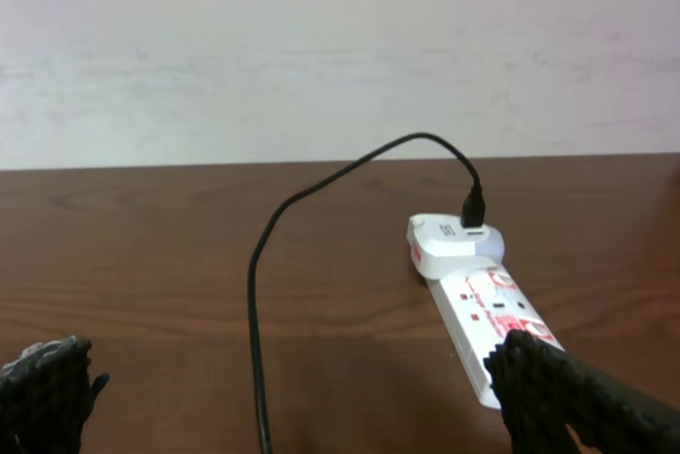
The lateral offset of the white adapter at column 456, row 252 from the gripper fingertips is 13.6 centimeters right.
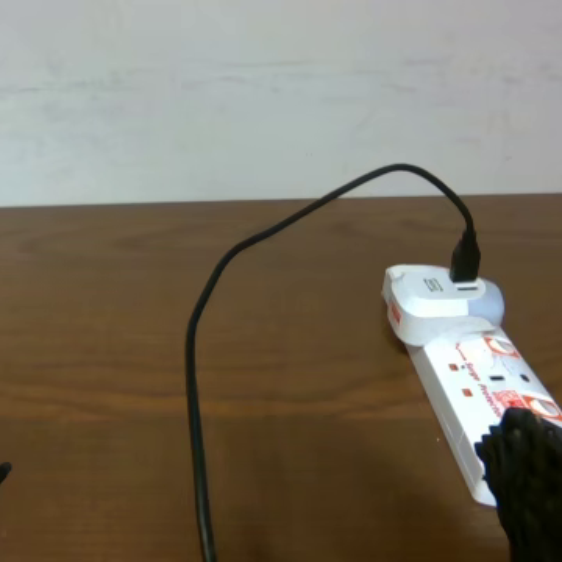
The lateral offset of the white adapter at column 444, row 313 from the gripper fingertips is 13.8 centimeters right.
